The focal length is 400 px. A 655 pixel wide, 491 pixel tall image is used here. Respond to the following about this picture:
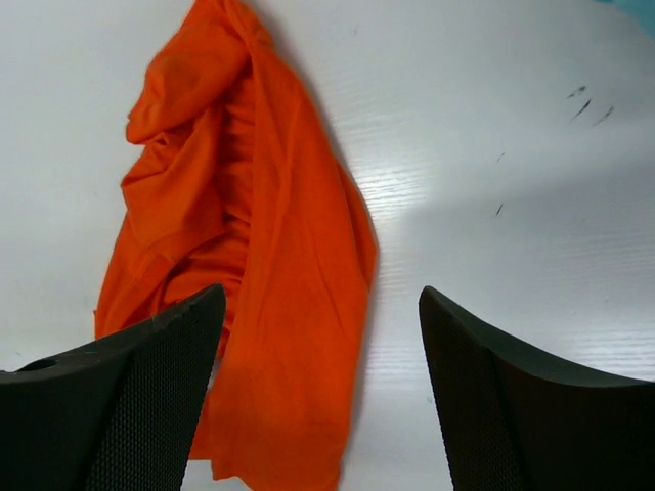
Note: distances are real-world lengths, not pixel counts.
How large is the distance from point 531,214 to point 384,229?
0.342 ft

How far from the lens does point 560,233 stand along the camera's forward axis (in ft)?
0.89

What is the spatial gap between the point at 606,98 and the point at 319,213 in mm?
201

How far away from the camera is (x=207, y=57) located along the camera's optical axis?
305mm

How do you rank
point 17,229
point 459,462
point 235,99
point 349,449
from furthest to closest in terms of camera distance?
point 17,229 > point 349,449 > point 235,99 > point 459,462

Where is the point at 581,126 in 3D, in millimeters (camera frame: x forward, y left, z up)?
(256, -158, 75)

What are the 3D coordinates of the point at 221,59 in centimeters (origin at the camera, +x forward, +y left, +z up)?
(30.3, 8.8, 13.9)

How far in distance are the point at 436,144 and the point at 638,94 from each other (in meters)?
0.12

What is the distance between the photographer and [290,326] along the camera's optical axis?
32.8 cm

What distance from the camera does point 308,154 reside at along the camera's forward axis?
299 millimetres

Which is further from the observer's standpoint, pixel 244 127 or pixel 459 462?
pixel 244 127

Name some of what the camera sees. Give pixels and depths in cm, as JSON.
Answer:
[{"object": "shirt", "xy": [256, 266], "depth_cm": 33.2}]

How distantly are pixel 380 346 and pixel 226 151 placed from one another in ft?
0.67

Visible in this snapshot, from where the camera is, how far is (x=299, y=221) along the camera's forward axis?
0.31 metres

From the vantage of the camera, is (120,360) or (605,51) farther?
(605,51)

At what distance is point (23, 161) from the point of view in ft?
1.42

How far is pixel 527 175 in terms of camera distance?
0.27 m

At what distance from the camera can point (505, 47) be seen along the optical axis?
262mm
